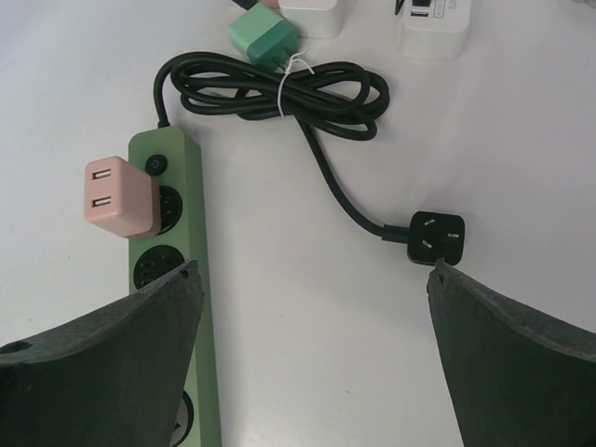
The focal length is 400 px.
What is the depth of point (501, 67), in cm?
30.6
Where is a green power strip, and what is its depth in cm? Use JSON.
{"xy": [164, 142], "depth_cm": 29.5}
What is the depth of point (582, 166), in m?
0.276
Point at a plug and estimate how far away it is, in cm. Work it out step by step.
Position in the image: (436, 235)
Endpoints: (408, 236), (463, 241)
Apparent size = sqrt((463 - 408)**2 + (241 - 236)**2) = 55 px
Physical size ~ 3.4 cm
Distance from the camera = focal length * physical size / apparent size = 400 * 3.4 / 55 = 24.7 cm
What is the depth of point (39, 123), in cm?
35.0
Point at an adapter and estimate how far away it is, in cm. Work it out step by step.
Position in the image: (436, 19)
Endpoints: (399, 29), (467, 29)
Apparent size = 467 - 399 = 68 px
Physical size ~ 4.9 cm
Distance from the camera = focal length * physical size / apparent size = 400 * 4.9 / 68 = 28.8 cm
